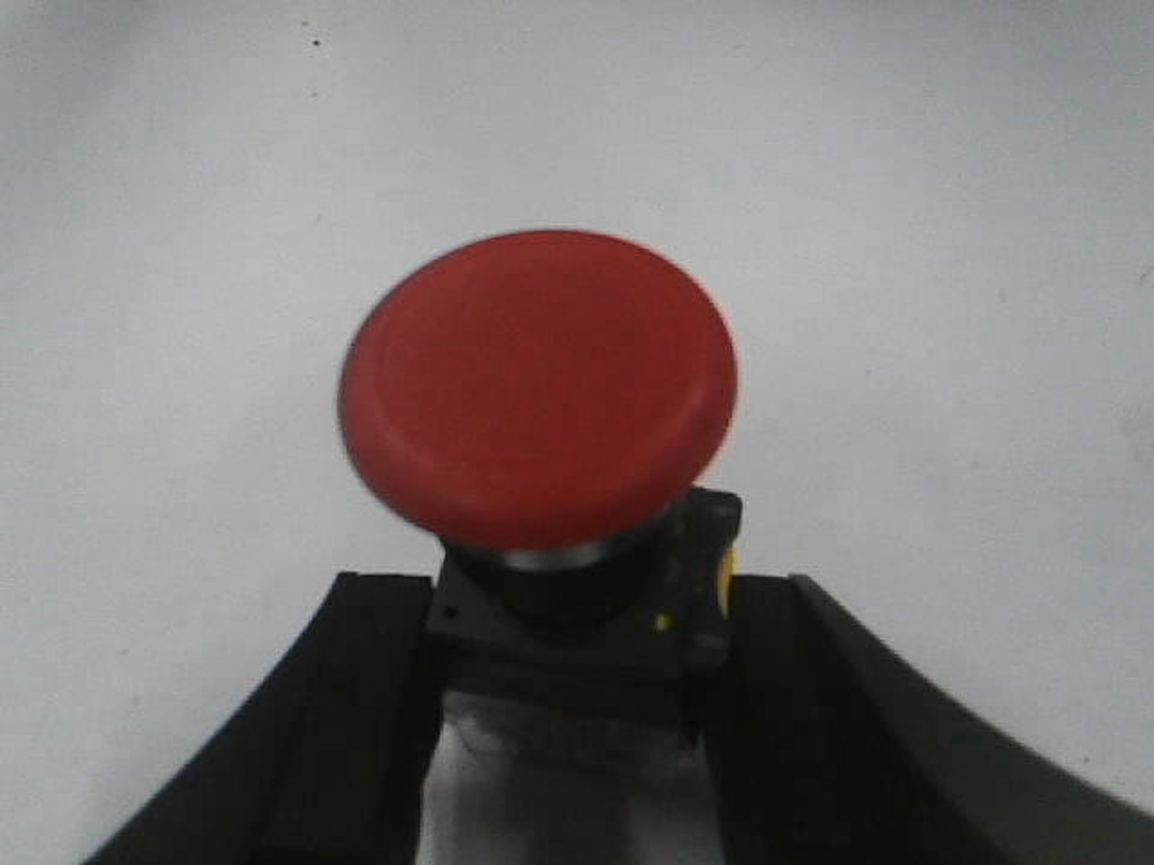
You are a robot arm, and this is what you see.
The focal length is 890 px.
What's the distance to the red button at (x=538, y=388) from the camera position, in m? 0.081
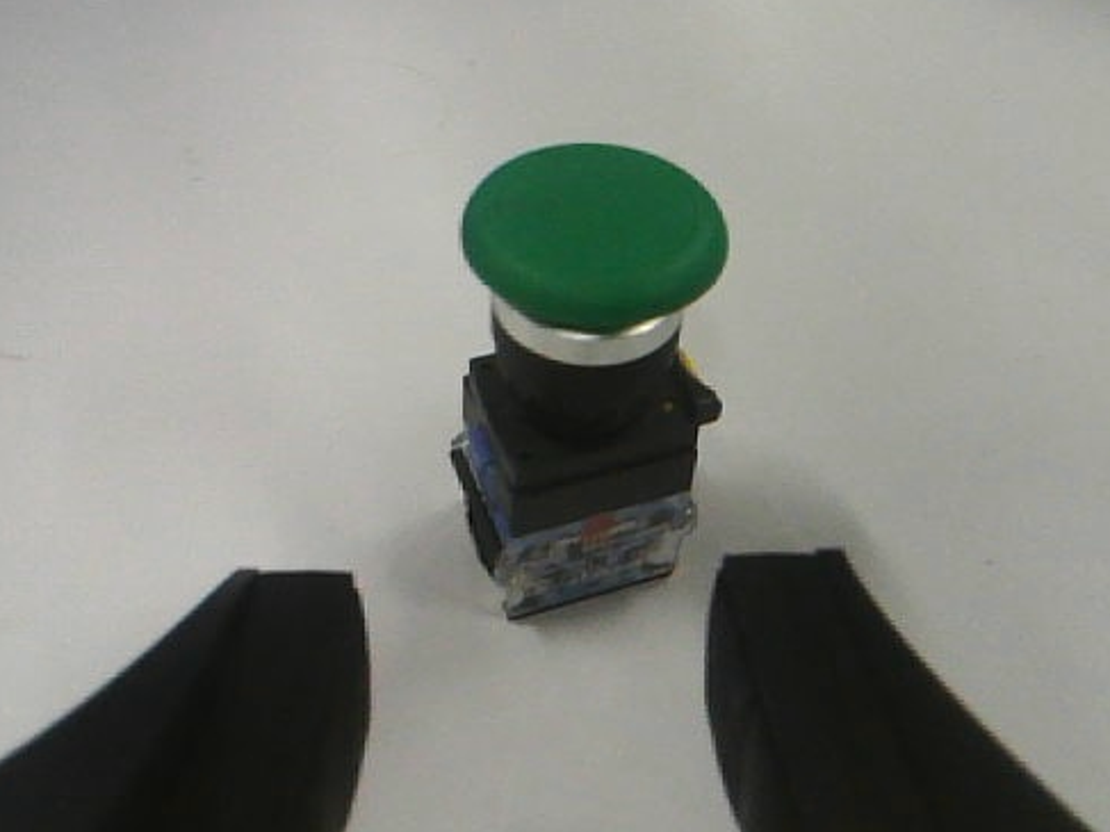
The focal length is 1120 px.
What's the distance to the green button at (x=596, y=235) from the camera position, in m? 0.160
